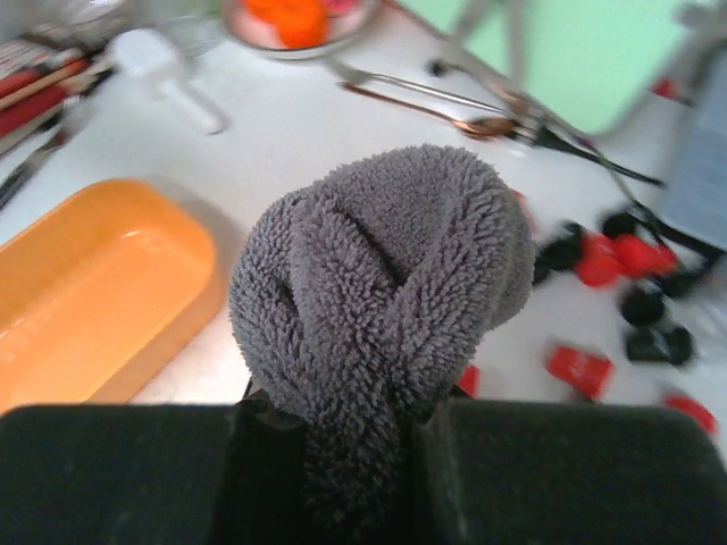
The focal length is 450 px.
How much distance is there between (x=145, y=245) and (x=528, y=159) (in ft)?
1.32

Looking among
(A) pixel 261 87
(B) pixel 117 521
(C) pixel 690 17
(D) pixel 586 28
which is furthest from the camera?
(A) pixel 261 87

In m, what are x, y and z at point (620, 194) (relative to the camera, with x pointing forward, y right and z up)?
(0.449, 0.258, 0.082)

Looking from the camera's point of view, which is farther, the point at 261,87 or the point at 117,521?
the point at 261,87

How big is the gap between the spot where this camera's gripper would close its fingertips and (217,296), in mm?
261

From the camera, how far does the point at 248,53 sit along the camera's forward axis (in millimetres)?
575

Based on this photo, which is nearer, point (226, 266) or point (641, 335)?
point (641, 335)

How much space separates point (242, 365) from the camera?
1.233ft

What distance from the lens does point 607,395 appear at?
35.5 centimetres

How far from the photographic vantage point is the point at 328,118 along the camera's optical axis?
0.51 meters

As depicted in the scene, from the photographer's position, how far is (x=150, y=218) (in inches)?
16.61

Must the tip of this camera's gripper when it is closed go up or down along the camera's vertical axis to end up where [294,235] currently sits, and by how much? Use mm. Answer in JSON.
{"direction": "up", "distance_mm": 26}

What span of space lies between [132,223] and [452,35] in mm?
392

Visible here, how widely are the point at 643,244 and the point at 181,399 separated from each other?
41.4cm

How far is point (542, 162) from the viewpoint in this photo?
0.47 m

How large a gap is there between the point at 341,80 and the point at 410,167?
50.4 centimetres

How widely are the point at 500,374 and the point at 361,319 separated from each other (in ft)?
1.04

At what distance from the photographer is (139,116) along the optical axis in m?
0.53

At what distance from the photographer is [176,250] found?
426 mm

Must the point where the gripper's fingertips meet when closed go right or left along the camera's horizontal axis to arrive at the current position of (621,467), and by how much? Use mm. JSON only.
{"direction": "right", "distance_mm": 24}

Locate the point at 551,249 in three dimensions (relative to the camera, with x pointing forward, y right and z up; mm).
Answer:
(394, 164, 23)

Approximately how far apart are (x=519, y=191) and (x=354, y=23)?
315mm

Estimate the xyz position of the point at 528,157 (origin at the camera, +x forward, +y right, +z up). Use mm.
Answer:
(476, 174, 126)

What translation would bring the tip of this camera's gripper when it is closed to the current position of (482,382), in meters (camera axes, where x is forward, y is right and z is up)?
(0.214, 0.100, -0.069)

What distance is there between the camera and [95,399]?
312 millimetres

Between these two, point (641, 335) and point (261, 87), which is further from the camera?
point (261, 87)

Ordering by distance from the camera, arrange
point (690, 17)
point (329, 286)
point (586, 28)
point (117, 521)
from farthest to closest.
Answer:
point (586, 28) → point (690, 17) → point (329, 286) → point (117, 521)
